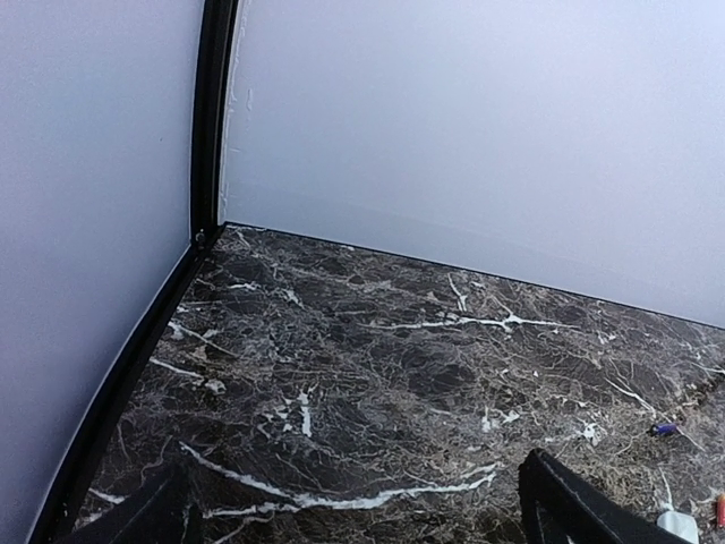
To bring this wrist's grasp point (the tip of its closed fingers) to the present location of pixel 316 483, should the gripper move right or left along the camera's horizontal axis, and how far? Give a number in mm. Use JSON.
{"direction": "left", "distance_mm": 26}

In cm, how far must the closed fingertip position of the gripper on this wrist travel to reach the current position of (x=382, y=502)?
16.5

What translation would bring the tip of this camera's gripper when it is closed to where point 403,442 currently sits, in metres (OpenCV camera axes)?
(0.035, 0.071, 0.176)

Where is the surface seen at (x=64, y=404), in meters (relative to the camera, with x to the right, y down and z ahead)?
(-0.218, 0.098, 0.226)

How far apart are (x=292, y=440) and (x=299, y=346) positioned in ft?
0.304

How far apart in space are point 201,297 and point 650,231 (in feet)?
2.034

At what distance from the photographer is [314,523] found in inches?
8.08

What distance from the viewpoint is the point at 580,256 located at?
0.502 metres

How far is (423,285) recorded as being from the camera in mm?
444

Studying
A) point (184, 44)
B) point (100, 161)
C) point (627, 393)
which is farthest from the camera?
point (627, 393)

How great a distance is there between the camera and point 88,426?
0.249 meters

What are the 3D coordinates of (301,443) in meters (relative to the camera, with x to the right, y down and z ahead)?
(-0.035, 0.118, 0.251)

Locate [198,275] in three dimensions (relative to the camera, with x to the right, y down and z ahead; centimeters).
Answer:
(-15.5, 0.2, 37.2)

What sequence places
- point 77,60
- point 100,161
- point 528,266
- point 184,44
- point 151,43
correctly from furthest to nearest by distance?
point 528,266 → point 184,44 → point 151,43 → point 100,161 → point 77,60

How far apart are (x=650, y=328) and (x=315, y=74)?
23.62 inches

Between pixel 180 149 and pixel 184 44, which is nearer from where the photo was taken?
pixel 184 44

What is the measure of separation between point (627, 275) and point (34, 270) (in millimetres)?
716

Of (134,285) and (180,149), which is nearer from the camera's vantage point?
(134,285)

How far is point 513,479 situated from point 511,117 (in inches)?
15.04

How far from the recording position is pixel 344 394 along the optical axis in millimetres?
295

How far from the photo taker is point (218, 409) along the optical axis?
258 mm

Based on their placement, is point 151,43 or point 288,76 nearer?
point 151,43

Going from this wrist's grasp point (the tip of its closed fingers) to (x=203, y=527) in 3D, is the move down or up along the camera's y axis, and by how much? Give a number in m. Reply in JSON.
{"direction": "down", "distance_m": 0.097}

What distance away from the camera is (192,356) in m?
0.291

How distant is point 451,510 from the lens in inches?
8.92

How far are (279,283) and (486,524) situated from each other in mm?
289

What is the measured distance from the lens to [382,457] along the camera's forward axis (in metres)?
0.255
